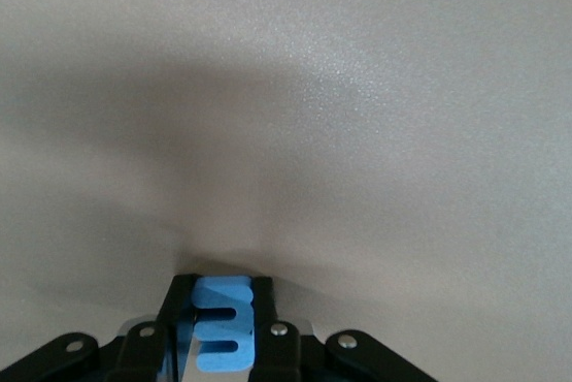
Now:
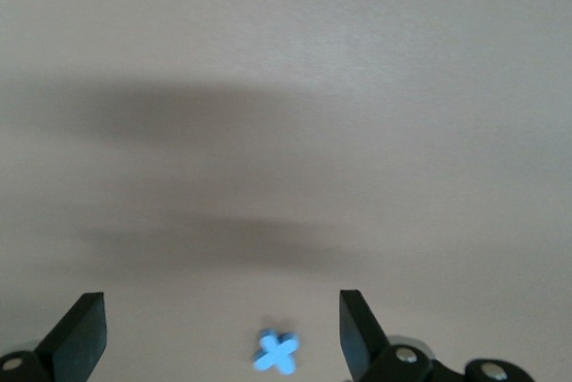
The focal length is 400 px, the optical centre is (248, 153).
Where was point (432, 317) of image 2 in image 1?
out of view
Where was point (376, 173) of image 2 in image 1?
[345, 280]
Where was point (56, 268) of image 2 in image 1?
out of view
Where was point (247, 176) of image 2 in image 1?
[159, 249]
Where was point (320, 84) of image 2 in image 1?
[290, 139]
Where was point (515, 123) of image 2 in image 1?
[548, 247]
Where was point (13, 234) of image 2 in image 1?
out of view
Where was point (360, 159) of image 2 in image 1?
[326, 256]
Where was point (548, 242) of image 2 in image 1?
out of view
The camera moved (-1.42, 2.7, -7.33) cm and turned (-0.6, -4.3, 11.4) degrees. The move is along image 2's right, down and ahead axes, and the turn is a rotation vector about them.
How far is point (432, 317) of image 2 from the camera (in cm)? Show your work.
In image 1: out of view, so can't triangulate
Depth by eye ≈ 24.2 cm
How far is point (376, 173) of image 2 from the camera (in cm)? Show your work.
In image 1: (345, 280)
Lens distortion: small
Corrected for the turn = (345, 280) rotated by (0.6, 4.3, -11.4) degrees = (400, 253)
Disparity in y = 253 - 173 = 80 px
Pixels from centre = 253 - 153 = 100 px
Depth = (focal length * move down - pixels from centre * move ahead) / disparity = (400 * 2.7 - 100 * (-7.33)) / 80 = (1080 - (-733)) / 80 = 1813 / 80 = 22.7 cm
